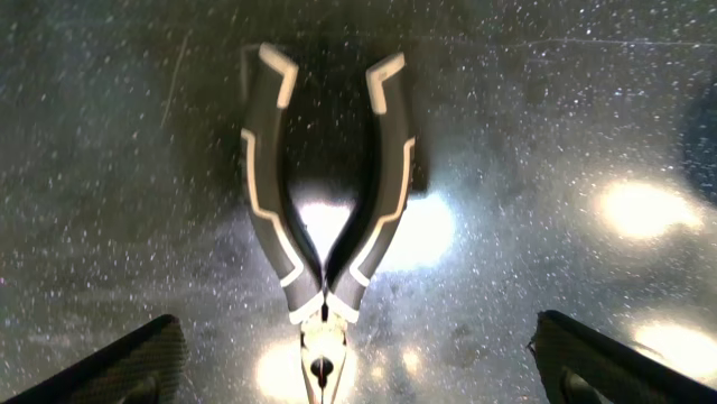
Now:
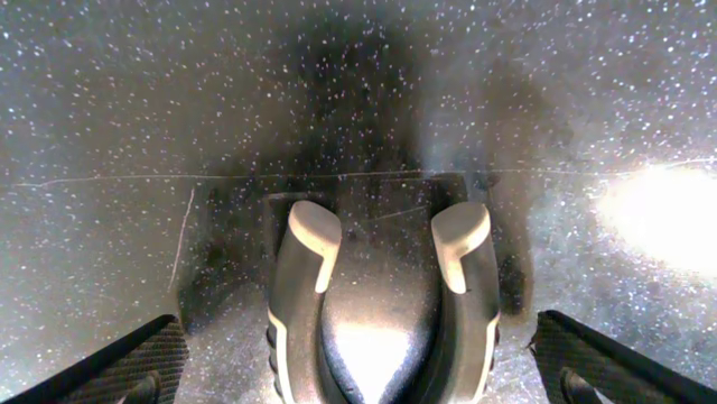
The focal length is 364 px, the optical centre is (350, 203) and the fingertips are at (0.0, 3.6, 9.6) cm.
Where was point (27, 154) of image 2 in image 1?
out of view
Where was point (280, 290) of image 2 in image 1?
[251, 110]
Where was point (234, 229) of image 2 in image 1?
[216, 74]
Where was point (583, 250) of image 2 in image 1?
[480, 109]
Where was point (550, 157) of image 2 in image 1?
[453, 29]
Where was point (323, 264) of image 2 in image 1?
[283, 81]
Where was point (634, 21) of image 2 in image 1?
out of view
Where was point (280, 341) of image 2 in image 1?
[250, 152]
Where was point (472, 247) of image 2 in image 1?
[390, 73]
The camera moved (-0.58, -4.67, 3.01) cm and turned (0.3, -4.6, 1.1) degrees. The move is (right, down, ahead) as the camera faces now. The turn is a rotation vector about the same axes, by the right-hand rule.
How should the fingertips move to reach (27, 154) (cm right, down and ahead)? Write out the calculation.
Same point in image 1: out of view, so can't triangulate
Depth by eye ≈ 8.1 cm
Right of the camera = (x − centre x) × depth / focal length = (27 − 350) × 8.1 / 364 = -7.2 cm
Down from the camera = (y − centre y) × depth / focal length = (154 − 203) × 8.1 / 364 = -1.1 cm
From the fingertips = (right, down, depth) − fingertips = (-7.2, -1.1, 8.1) − (0.0, 3.6, 9.6) = (-7.2, -4.7, -1.5) cm
Between the fingers? no
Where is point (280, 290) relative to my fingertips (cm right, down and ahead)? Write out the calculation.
Same point in image 1: (251, 110)
Lens distortion: small
Without the rotation = (251, 110) rotated by (-0.3, 4.6, -1.1) degrees = (280, 115)
Disparity in y = 115 − 290 = -175 px
Pixels from centre = 115 − 203 = -88 px
Depth = (focal length × move down − pixels from centre × move ahead) / disparity = (364 × (-4.67) − (-88) × 3.01) / (-175) = (-1699.88 − (-264.88)) / (-175) = -1435 / (-175) = 8.2 cm
Right of the camera = (x − centre x) × depth / focal length = (280 − 350) × 8.2 / 364 = -1.6 cm
Down from the camera = (y − centre y) × depth / focal length = (290 − 203) × 8.2 / 364 = 2.0 cm
From the fingertips = (right, down, depth) − fingertips = (-1.6, 2.0, 8.2) − (0.0, 3.6, 9.6) = (-1.6, -1.6, -1.4) cm
Between the fingers? no
